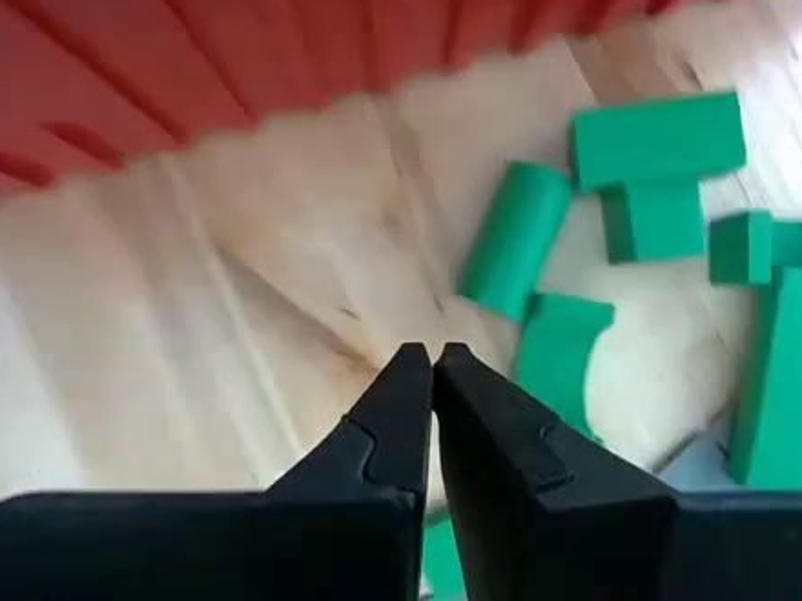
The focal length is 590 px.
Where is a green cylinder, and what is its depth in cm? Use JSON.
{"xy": [533, 193], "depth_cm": 24.1}
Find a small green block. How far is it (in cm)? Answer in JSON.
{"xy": [655, 230], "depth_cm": 23.1}
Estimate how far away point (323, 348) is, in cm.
25.8
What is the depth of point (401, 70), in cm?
24.5
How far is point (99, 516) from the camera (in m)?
0.034
